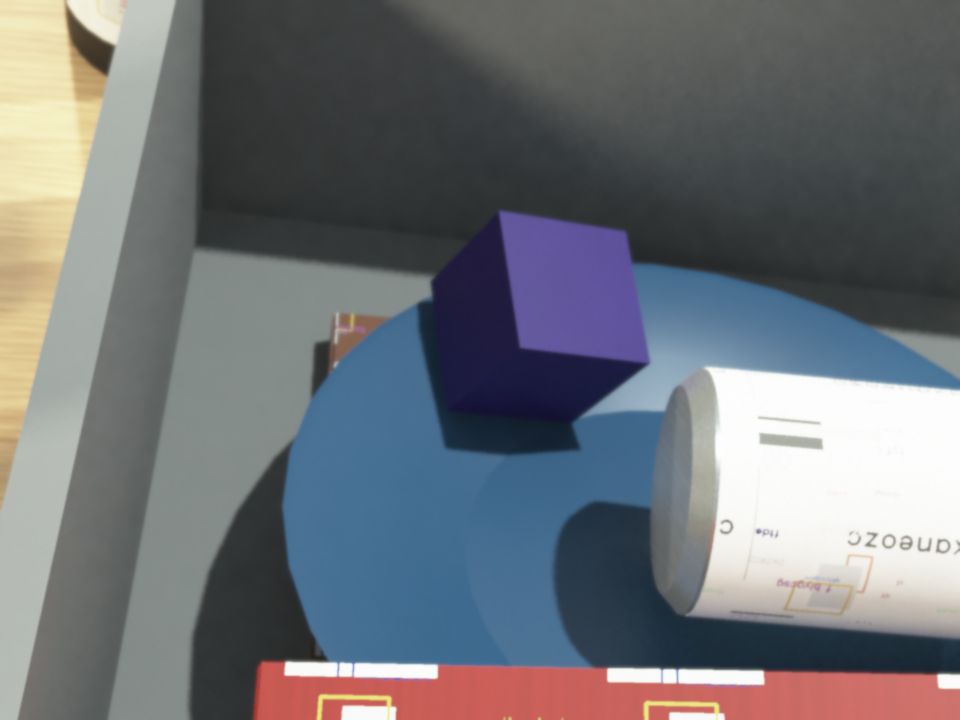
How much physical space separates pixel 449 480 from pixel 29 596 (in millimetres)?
144

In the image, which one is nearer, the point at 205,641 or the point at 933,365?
the point at 205,641

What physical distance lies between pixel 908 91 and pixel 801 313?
6.5 centimetres

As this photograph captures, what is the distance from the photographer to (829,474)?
0.332 metres

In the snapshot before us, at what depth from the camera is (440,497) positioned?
1.264ft

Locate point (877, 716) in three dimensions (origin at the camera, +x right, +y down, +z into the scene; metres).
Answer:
(0.065, 0.059, 0.273)

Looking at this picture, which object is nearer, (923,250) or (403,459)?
(403,459)

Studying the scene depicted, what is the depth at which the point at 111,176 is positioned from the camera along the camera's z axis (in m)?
0.316

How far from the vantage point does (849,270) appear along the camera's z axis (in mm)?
480

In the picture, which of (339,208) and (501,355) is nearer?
(501,355)

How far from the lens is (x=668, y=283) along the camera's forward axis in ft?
1.466

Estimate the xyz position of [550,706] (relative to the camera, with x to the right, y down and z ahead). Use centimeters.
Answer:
(1.2, 5.8, 27.7)

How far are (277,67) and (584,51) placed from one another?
0.079 meters

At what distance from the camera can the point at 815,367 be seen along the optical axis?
438 millimetres

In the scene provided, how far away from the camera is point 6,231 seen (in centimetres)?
45.8

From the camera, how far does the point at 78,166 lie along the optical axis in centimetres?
47.6

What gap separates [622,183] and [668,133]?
0.022 metres

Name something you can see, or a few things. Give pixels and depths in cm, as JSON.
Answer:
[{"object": "block", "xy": [537, 319], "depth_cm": 37.9}]
